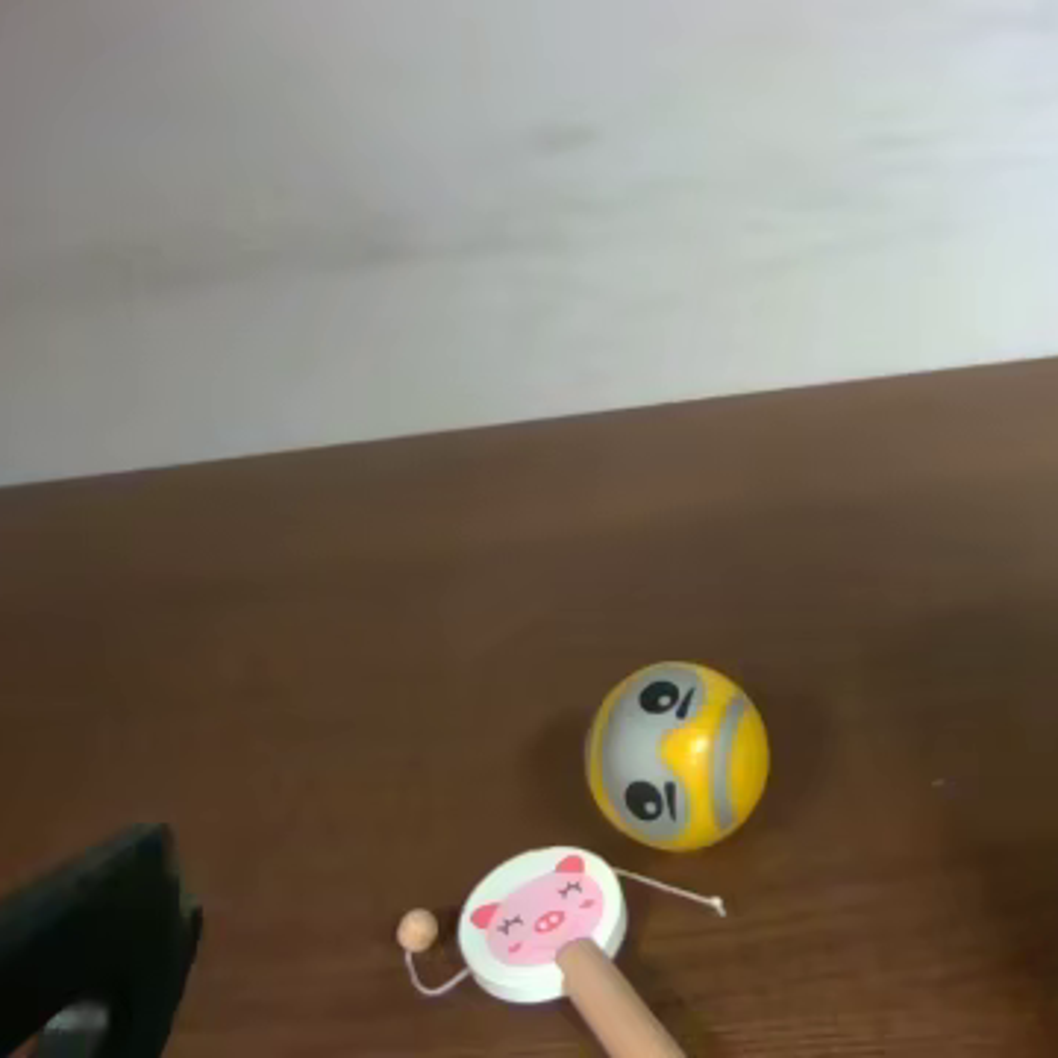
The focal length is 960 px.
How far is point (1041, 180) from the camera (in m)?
0.57
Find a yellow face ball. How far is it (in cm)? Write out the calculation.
Position in the image: (680, 733)
Opposite edges: (611, 822), (742, 691)
Span in the image = sqrt((742 - 611)^2 + (822 - 691)^2) = 185 px
Actual span ≈ 5.6 cm
Depth = focal length * actual span / span in the image = 960 * 5.6 / 185 = 29.1 cm
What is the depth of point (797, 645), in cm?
39.8
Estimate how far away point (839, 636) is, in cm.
39.8
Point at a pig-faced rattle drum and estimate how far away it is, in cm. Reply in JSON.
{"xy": [542, 921], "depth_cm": 28.1}
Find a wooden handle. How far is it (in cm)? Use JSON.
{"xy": [601, 985], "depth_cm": 25.9}
